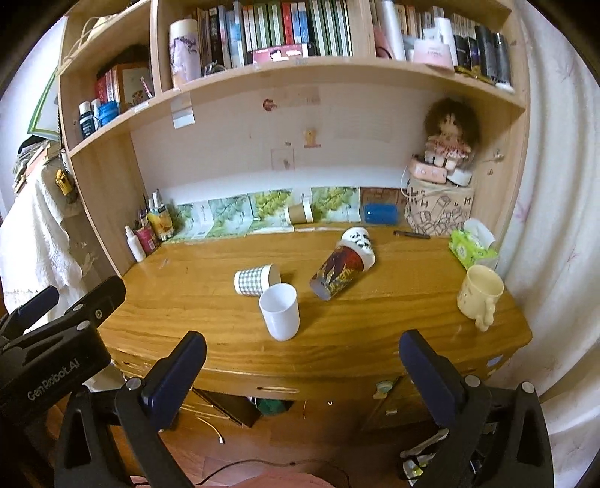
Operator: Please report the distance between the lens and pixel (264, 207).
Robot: ~752 mm
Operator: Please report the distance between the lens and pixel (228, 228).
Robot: ~756 mm
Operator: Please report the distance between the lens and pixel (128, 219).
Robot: ~620 mm
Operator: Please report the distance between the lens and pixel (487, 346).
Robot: ~322 mm
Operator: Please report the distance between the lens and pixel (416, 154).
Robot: ~599 mm
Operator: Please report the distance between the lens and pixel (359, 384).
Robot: ~364 mm
